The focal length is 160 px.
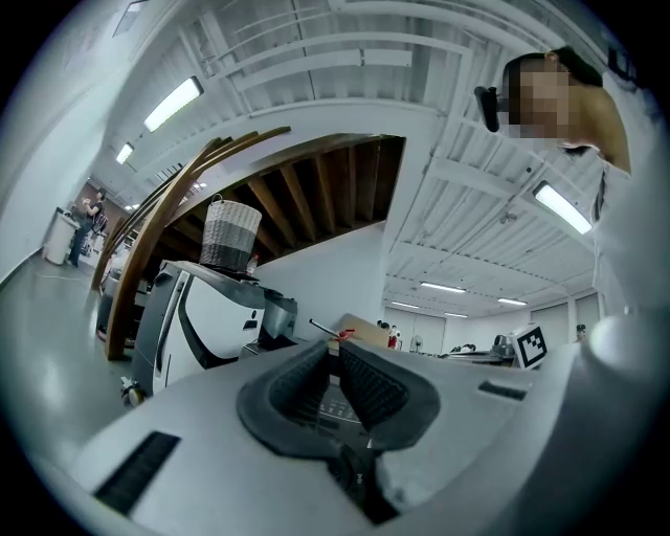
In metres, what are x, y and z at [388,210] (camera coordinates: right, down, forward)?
(0.715, -0.702, 1.911)

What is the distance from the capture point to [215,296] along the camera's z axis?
2.148 feet

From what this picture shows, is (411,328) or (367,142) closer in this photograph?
(367,142)

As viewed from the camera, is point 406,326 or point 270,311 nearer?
point 270,311

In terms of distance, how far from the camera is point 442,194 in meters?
1.604

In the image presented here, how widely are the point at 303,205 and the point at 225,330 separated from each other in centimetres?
129.7

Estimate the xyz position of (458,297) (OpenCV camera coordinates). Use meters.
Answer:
(4.082, 1.068, 4.333)

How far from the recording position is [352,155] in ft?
3.855

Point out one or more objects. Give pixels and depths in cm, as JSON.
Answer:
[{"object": "woven basket", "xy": [228, 236], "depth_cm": 86.5}]

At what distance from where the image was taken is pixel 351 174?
4.409 feet

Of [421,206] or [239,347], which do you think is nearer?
[239,347]

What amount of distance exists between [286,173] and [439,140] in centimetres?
121.9

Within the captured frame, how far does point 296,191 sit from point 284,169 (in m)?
0.282

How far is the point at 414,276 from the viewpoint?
4104mm

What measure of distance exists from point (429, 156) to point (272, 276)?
2209 mm

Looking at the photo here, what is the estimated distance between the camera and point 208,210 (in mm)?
878

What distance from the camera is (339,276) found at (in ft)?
6.743

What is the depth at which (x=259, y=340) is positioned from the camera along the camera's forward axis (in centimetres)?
55.9
